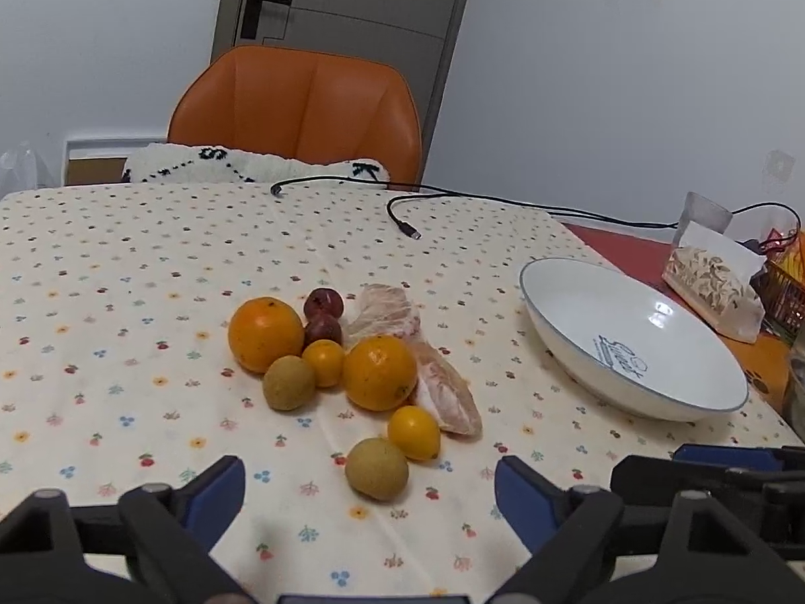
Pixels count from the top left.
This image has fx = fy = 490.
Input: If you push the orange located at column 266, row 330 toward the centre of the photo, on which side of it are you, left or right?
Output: left
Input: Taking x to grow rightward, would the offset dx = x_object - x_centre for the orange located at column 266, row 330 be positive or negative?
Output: negative
